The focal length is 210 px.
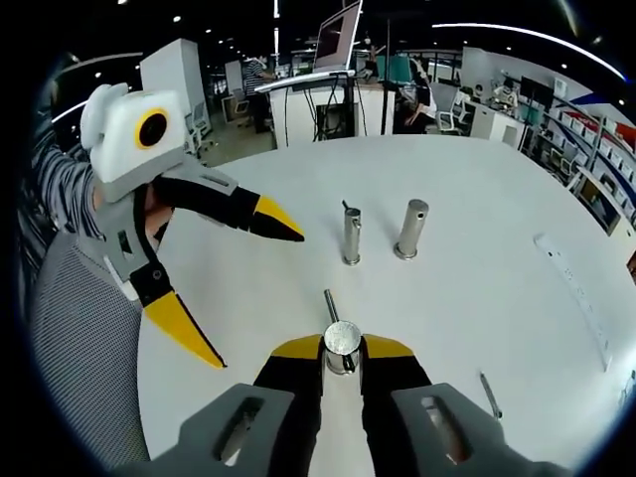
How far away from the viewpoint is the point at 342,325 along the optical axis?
11.1 centimetres

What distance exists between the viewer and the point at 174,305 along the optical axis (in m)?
0.085

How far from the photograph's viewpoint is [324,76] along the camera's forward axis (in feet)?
1.305

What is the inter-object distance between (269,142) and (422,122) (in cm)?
200.0

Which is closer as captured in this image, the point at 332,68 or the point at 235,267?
the point at 235,267

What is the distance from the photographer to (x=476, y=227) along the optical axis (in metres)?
0.247

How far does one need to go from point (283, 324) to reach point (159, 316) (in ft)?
0.366

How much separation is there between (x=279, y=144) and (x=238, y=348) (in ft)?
6.680

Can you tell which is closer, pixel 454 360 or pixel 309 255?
pixel 454 360

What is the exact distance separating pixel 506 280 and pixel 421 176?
23.3cm

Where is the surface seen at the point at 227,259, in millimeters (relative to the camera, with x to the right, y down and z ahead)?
(-122, 19, 225)

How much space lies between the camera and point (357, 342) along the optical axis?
10.4 cm

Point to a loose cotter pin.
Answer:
(489,393)

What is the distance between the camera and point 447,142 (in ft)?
1.628

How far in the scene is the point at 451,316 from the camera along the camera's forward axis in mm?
165

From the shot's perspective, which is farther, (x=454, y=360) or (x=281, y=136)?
(x=281, y=136)

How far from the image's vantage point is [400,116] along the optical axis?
192.9 centimetres

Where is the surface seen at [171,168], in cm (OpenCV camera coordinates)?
(-12.5, -5.9, 12.2)
